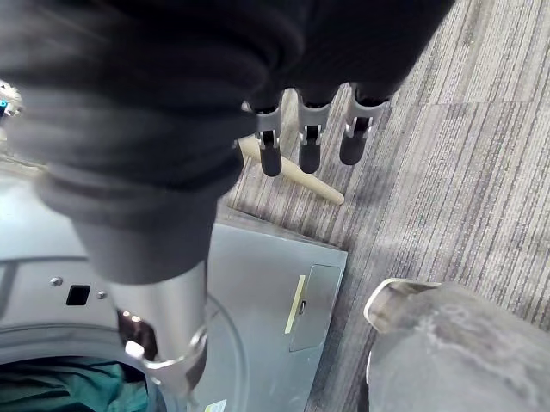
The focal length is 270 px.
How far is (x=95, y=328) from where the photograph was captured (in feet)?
0.80

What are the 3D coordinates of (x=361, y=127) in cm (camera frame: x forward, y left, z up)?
(15.8, -4.8, 4.4)

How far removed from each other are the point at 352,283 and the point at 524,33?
1.657ft

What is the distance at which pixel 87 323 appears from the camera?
24.0 centimetres

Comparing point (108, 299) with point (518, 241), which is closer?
point (108, 299)

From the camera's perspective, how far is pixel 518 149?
0.43 meters

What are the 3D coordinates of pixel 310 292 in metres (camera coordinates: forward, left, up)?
(0.454, -0.059, -0.145)

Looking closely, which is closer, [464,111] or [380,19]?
[380,19]

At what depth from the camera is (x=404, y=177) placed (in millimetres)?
521

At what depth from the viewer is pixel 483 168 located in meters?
0.46

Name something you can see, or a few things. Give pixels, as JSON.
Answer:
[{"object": "pale wooden chair leg", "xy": [293, 176]}]

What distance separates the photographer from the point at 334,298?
50.8cm

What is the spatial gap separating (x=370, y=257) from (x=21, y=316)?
0.50 metres

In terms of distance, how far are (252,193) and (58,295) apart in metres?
0.57

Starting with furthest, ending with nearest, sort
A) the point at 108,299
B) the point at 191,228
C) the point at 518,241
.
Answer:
the point at 518,241 → the point at 108,299 → the point at 191,228

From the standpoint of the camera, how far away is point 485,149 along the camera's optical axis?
0.46 m

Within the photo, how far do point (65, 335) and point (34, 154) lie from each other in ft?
0.86

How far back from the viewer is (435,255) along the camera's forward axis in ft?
1.52
